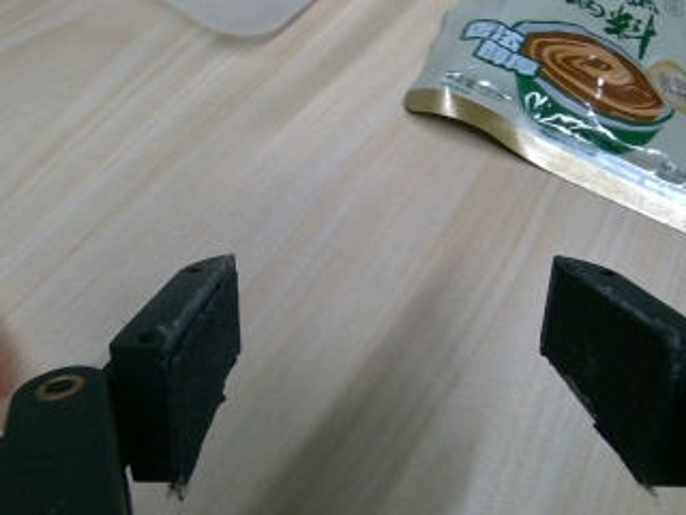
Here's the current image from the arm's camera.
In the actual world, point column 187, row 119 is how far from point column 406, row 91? 3.2 in
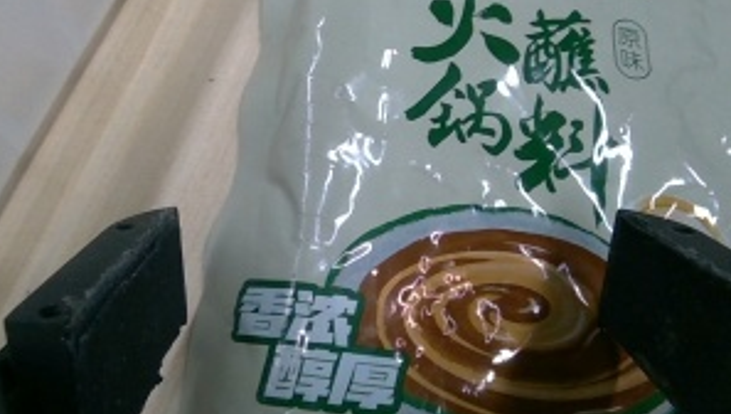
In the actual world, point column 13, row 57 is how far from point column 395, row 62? 3.0 in
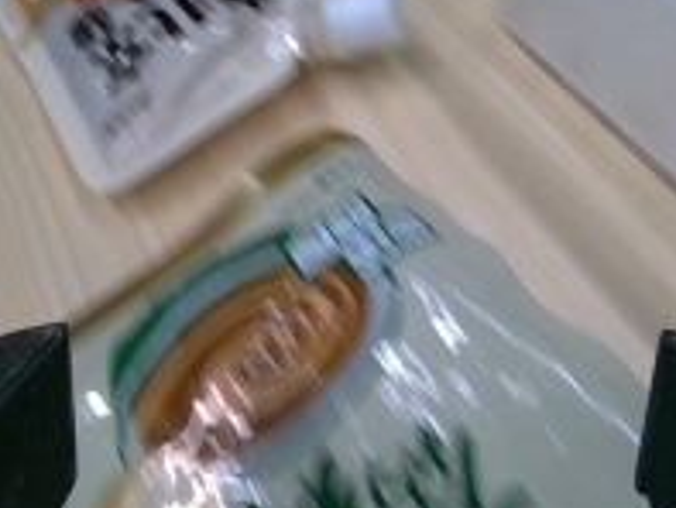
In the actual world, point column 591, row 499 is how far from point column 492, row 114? 4.2 in
